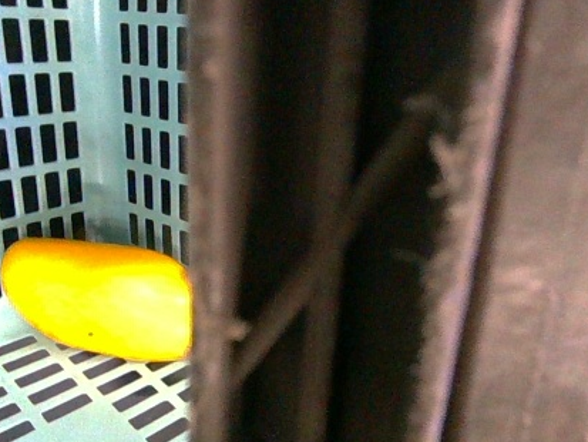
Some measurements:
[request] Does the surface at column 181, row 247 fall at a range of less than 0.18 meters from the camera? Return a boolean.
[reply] false
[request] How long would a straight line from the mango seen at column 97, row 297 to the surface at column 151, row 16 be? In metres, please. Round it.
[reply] approximately 0.14 meters
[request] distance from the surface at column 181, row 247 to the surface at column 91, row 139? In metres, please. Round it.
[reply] approximately 0.08 meters
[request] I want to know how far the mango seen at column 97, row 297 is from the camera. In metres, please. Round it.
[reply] approximately 0.27 meters
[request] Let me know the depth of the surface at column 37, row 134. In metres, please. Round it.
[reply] approximately 0.30 meters
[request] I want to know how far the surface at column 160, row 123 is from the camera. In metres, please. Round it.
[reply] approximately 0.29 meters
